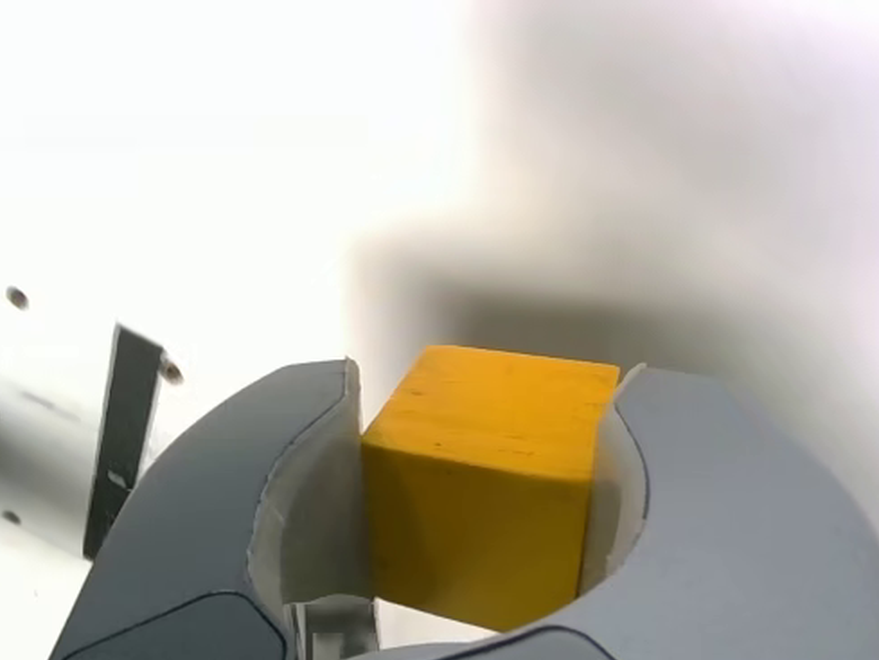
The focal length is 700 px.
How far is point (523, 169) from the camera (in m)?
0.187
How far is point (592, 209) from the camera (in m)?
0.188
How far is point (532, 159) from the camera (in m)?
0.185
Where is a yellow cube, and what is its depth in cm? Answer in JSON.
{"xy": [484, 488], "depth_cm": 11.4}
